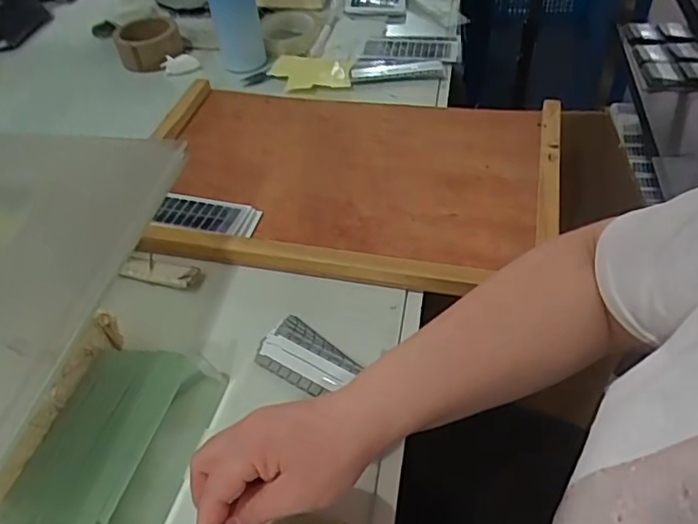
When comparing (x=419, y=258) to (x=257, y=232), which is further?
(x=257, y=232)

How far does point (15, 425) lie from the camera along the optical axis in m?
0.361

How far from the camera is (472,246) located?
562mm

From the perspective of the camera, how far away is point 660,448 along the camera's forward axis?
264 mm

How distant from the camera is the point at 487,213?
58.6cm

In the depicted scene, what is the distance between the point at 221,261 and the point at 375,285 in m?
0.159

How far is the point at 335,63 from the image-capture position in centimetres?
80.9

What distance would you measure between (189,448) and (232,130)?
423 millimetres

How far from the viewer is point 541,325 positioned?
0.364 metres

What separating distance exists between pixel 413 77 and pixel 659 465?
0.632 meters

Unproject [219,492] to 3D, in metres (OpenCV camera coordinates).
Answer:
(-0.075, 0.134, 0.331)

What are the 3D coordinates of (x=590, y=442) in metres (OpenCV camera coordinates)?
(0.134, 0.100, 0.315)

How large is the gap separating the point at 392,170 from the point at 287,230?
0.147 metres

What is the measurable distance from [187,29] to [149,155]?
19.56 inches

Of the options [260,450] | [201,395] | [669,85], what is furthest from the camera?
[669,85]

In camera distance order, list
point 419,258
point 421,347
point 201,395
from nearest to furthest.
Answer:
1. point 421,347
2. point 201,395
3. point 419,258

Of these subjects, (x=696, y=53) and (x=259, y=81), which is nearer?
(x=259, y=81)

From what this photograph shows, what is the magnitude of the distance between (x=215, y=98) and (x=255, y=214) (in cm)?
25.0

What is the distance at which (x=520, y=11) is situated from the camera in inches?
70.22

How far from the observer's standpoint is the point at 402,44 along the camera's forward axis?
0.841 metres

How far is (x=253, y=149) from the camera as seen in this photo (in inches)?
27.30

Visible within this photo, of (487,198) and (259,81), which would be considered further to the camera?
(259,81)

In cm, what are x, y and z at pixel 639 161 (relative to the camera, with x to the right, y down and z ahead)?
(76.1, -26.3, 149.4)
